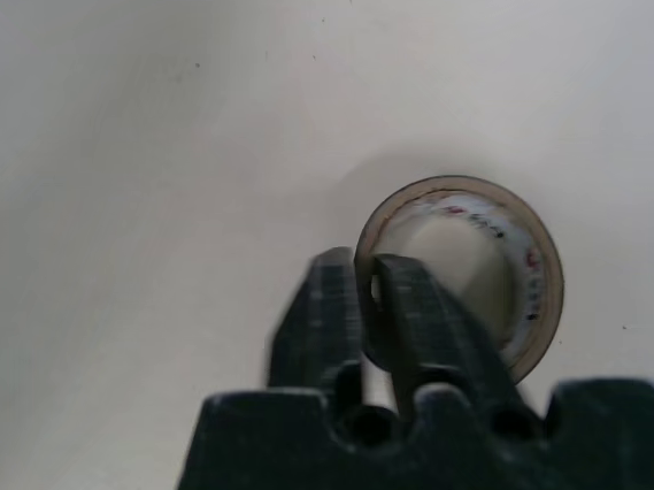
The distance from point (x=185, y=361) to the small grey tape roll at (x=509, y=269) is 9.0 cm.
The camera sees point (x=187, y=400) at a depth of 11.6 cm.
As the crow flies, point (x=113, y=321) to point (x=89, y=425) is 2.6 cm.
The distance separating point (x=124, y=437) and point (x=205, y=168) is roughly 7.5 cm.
